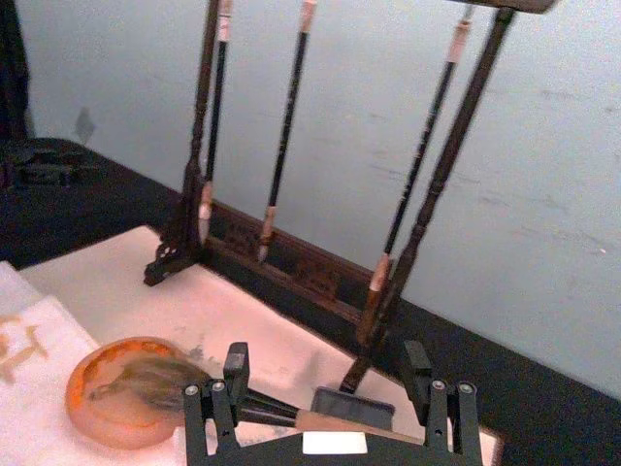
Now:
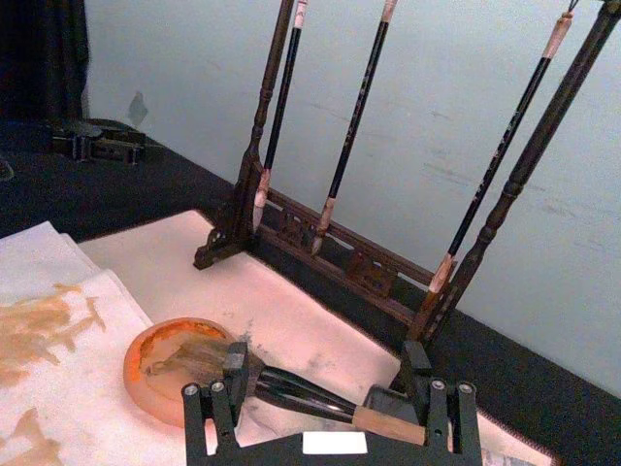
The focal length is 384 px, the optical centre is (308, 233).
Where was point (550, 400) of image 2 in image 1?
[497, 382]
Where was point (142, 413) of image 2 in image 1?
[86, 439]
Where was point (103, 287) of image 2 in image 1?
[45, 314]
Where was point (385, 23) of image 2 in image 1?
[304, 34]
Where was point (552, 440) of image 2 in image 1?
[497, 419]
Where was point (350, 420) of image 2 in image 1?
[294, 425]
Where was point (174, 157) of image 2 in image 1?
[123, 172]
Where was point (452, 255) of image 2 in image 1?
[388, 254]
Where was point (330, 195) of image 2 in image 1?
[270, 204]
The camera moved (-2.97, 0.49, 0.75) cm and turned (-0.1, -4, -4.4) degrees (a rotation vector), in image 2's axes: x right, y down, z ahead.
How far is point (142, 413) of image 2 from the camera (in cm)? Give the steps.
Same point in image 1: (86, 439)
Lens distortion: small
Without the rotation = (86, 439) rotated by (0.1, 4, 4.4) degrees = (106, 414)
Shift in x = 106 − 142 = -36 px
Pixels from centre = 106 − 308 = -202 px
Depth = (focal length × move right − pixels from centre × move ahead) / shift = (384 × (-2.97) − (-202) × 0.75) / (-36) = (-1140.48 − (-151.5)) / (-36) = -988.98 / (-36) = 27.5 cm
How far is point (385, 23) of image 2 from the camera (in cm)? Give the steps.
Same point in image 1: (304, 34)
Lens distortion: small
Without the rotation = (304, 34) rotated by (0.1, 4, 4.4) degrees = (346, 34)
Shift in x = 346 − 385 = -39 px
Pixels from centre = 346 − 308 = 38 px
Depth = (focal length × move right − pixels from centre × move ahead) / shift = (384 × (-2.97) − 38 × 0.75) / (-39) = (-1140.48 − 28.5) / (-39) = -1168.98 / (-39) = 30.0 cm
